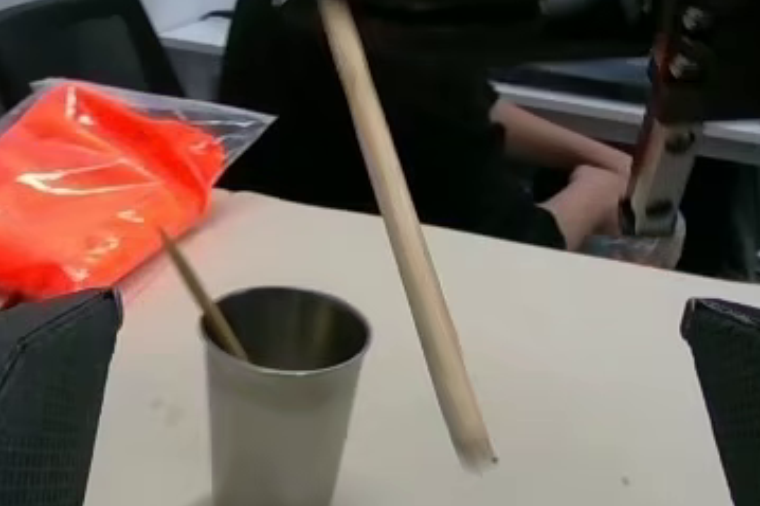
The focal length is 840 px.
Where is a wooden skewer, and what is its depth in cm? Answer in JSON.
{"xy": [435, 322], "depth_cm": 12.4}
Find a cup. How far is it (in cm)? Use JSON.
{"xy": [278, 401], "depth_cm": 28.2}
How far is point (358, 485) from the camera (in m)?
0.353
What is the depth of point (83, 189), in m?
0.533
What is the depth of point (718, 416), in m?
0.096
